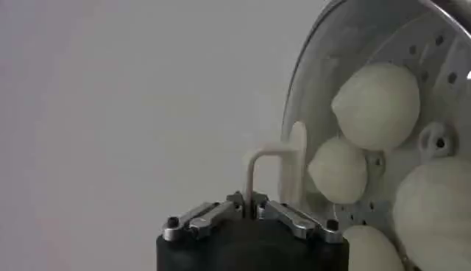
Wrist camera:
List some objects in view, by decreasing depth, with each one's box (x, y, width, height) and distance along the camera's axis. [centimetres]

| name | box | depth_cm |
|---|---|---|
| white steamed bun | [308, 138, 59, 66] | 25.7 |
| white steamed bun | [344, 225, 60, 46] | 20.7 |
| white steamed bun | [331, 63, 89, 87] | 19.4 |
| white steamed bun | [393, 158, 78, 113] | 12.5 |

